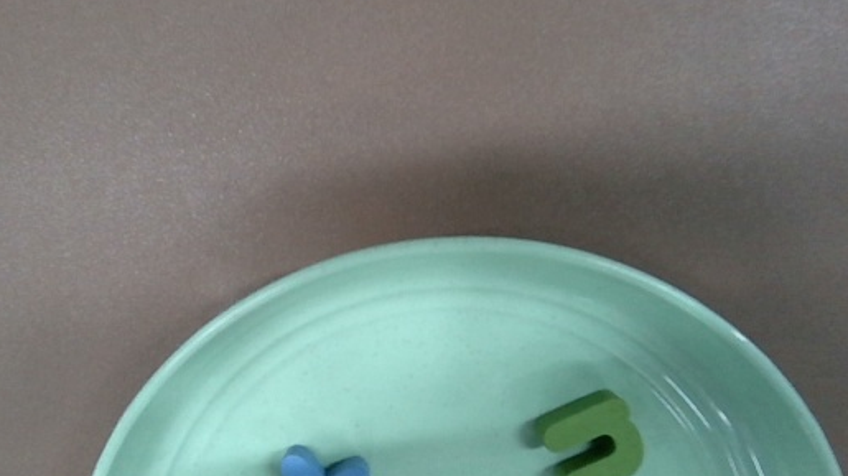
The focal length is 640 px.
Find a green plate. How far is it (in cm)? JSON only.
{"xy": [410, 356], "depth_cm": 17.3}
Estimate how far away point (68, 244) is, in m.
0.175
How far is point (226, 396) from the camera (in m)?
0.173
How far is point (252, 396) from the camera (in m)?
0.175
